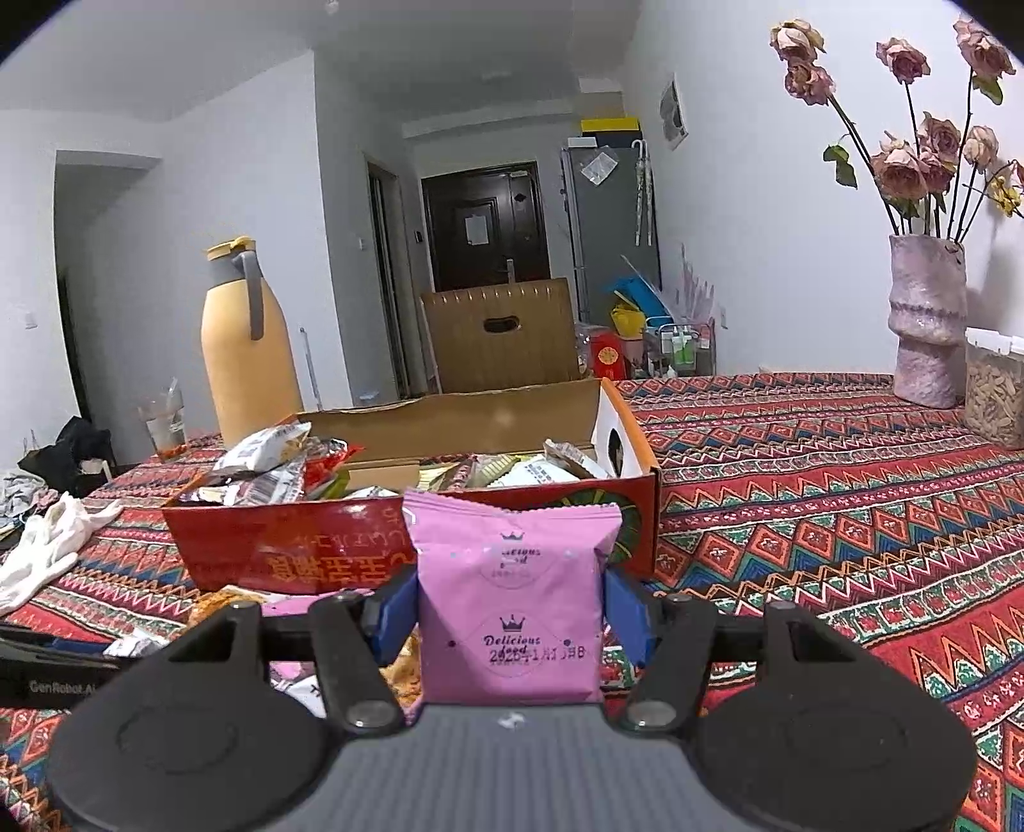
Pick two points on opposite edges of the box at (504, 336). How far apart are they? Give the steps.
Real size ≈ 37.5 cm
Edges: (431, 345), (573, 328)
Size in the image = √((573 - 431)² + (345 - 328)²) = 143 px
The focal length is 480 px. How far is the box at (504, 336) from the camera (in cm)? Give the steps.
Distance from the camera = focal length × real size / size in the image = 480 × 37.5 / 143 = 125.9 cm
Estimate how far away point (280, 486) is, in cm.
30.3
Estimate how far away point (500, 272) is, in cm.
462.2
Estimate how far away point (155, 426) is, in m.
0.611
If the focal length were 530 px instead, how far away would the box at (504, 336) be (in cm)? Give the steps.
Distance from the camera = focal length × real size / size in the image = 530 × 37.5 / 143 = 139.0 cm
